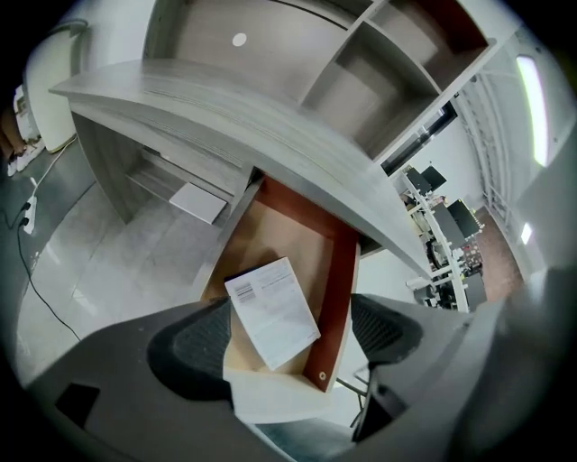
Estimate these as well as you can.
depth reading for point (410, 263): 5 inches.
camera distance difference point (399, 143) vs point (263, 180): 7 inches.
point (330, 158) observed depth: 5 inches.
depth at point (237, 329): 6 inches.
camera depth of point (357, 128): 14 inches.
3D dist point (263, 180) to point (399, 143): 20 inches.
